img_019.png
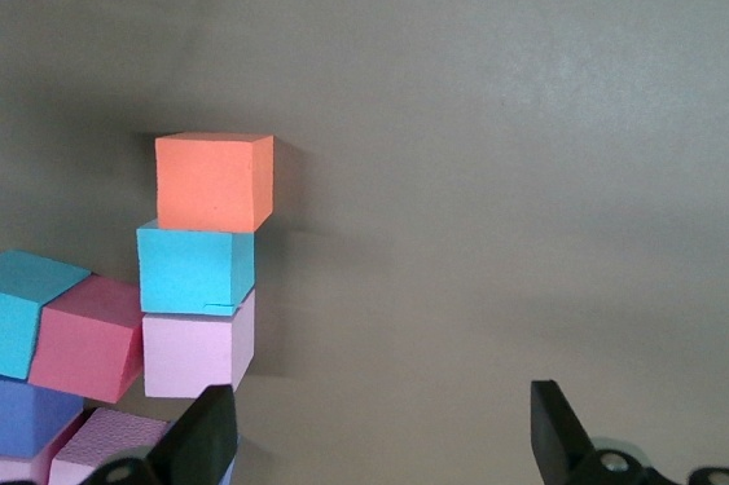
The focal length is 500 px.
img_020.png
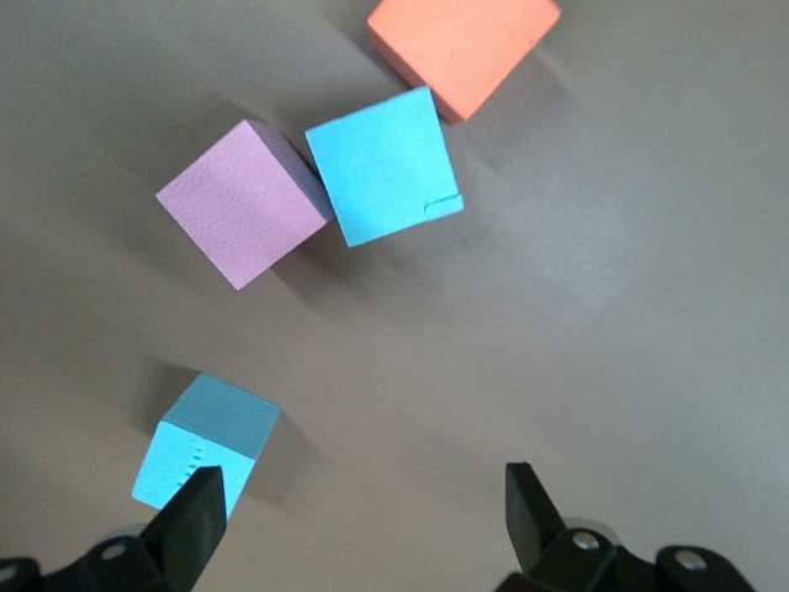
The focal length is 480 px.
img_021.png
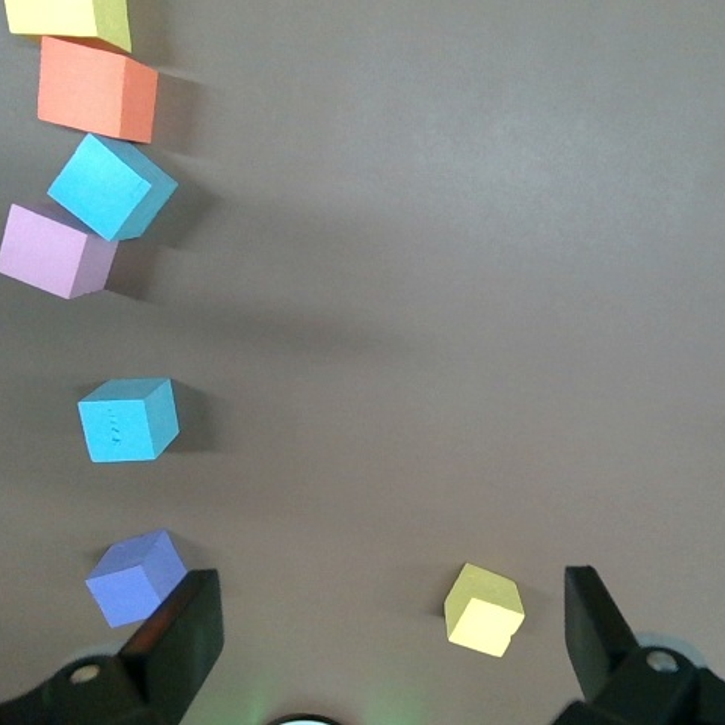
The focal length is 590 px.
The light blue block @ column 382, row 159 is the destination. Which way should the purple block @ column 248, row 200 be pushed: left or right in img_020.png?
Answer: Right
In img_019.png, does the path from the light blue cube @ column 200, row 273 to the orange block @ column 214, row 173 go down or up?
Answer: Up
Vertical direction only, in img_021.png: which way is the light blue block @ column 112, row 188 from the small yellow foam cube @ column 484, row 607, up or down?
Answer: Up
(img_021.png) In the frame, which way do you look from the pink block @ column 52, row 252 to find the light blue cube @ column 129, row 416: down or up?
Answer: Down
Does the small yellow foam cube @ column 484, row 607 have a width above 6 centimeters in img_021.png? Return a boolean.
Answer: True
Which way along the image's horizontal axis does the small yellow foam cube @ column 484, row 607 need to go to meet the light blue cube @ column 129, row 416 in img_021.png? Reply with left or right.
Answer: Left
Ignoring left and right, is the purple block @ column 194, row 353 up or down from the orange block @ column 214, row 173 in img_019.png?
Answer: Down
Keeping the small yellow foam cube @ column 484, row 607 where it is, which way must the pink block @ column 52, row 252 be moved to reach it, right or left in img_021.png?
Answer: Right
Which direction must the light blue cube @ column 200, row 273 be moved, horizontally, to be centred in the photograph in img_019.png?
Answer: Right
